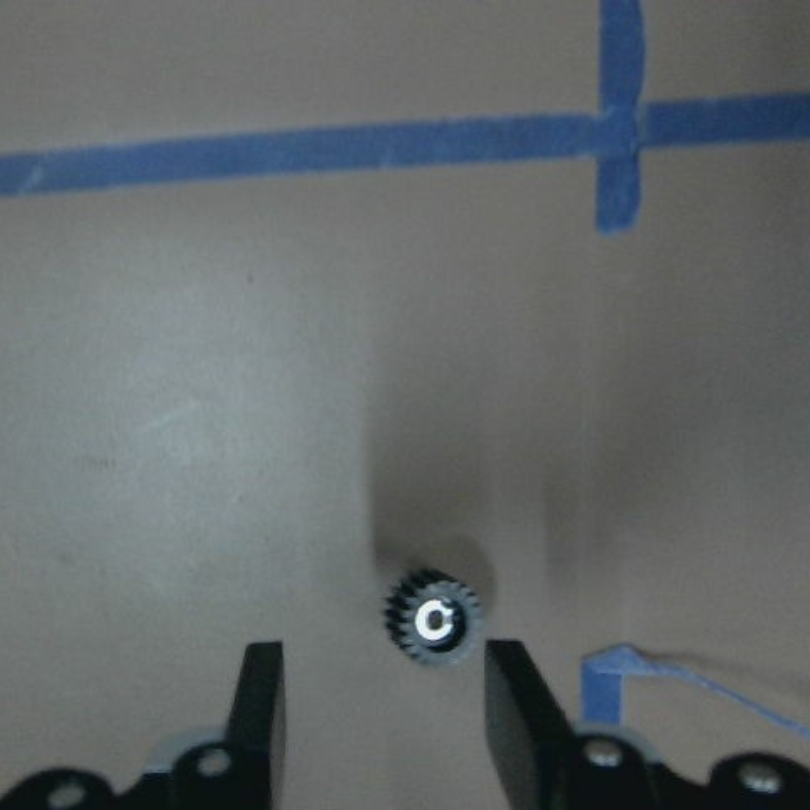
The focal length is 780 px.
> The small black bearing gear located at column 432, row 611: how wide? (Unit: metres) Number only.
0.024
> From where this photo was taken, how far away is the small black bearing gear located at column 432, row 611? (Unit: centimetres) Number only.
19.7
